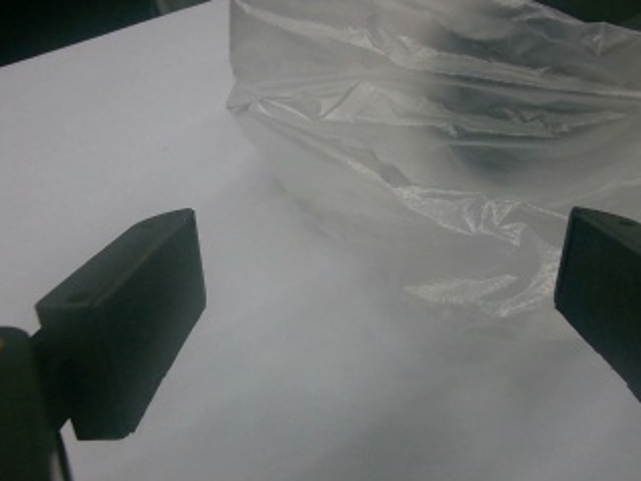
Could you estimate how far point (395, 374) is from the camera? Round it.
Answer: 5 in.
does point (369, 199) sit further than 12 in away from the lens
Answer: No.
distance camera point (573, 98)
Round it.
Answer: 5 in.
How far apart are point (569, 401) and point (395, 374) in real space, point to point? Round it.
Answer: 2 in.
Of point (150, 77) and point (451, 130), which lies nearer to the camera?
Answer: Point (451, 130).
Say the depth of point (569, 401). Round it.
Answer: 5 in.
Depth of point (251, 271) from the viewer? Round it.
Answer: 7 in.
I'm wondering how far point (573, 98) is from point (150, 77). Round it.
Answer: 12 in.
